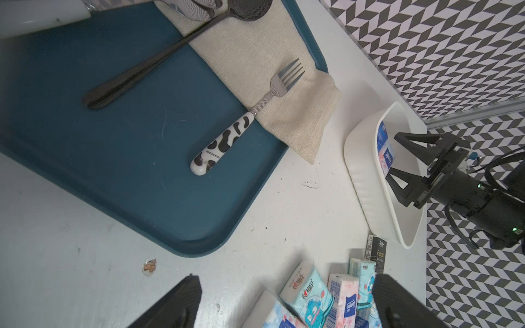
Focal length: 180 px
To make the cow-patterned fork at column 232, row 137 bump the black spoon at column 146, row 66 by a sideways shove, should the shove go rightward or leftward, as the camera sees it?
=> leftward
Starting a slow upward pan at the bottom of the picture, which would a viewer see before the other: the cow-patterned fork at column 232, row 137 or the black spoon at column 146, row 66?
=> the cow-patterned fork
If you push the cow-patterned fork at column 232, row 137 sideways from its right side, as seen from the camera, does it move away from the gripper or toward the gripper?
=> away from the gripper
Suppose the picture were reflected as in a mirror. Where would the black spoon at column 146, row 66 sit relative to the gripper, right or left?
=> right
